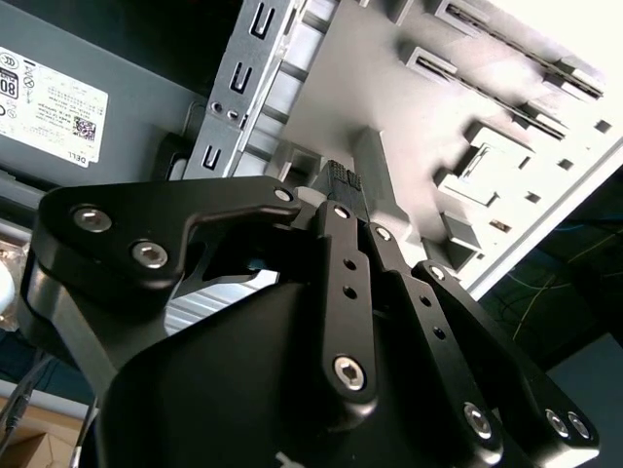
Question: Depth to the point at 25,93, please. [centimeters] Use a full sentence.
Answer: In camera coordinates, the point at 25,93 has a depth of 17.1 cm.

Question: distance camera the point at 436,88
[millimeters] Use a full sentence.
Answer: The distance from the camera to the point at 436,88 is 308 mm.

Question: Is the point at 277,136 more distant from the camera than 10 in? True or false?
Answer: True.

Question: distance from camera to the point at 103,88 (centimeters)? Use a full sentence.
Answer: The point at 103,88 lies at roughly 16.8 cm from the camera.

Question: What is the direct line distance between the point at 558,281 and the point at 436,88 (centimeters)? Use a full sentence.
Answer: The point at 436,88 lies at a distance from the point at 558,281 of about 146.9 cm.

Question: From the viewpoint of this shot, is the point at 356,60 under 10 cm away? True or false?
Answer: False.

